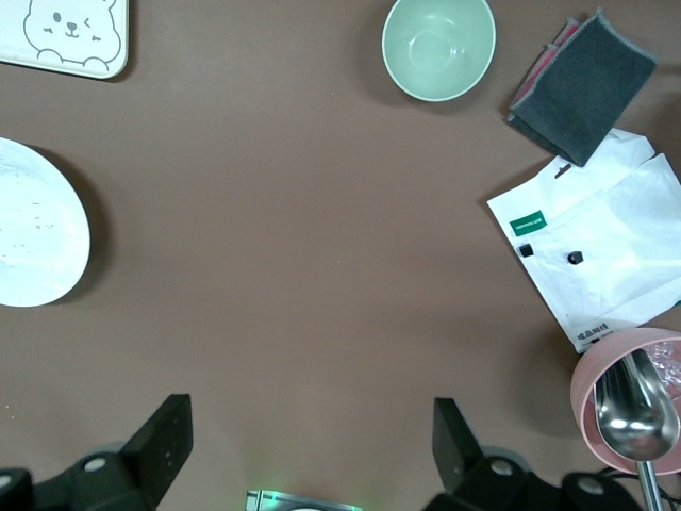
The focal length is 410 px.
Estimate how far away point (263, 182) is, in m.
0.537
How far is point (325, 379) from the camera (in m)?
0.614
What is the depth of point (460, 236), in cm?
54.8
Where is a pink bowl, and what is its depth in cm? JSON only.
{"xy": [620, 343], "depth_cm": 51.1}
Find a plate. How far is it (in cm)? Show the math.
Position in the image: (44, 220)
Endpoints: (45, 159), (45, 302)
Apparent size = 302 - 159 = 143 px
Actual size ~ 19.6 cm
Distance = focal length * actual size / apparent size = 410 * 19.6 / 143 = 56.2 cm
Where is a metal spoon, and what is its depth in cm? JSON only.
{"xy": [636, 417], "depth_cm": 53.4}
